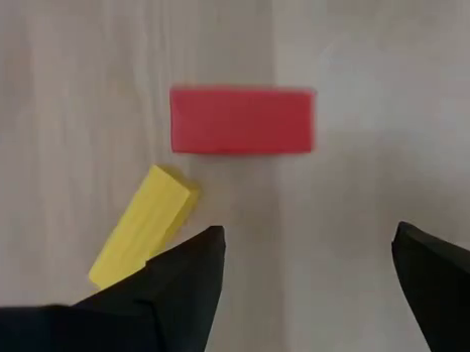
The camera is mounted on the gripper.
need width of the small red rectangular block seen at (230, 120)
Something like 3.0 centimetres.

Work out how long the small red rectangular block seen at (230, 120) is.
Best guess, 6.4 centimetres.

Roughly how far is the yellow block seen at (162, 202) from the small red rectangular block seen at (230, 120) in the actual scene?
It's about 5.2 centimetres.

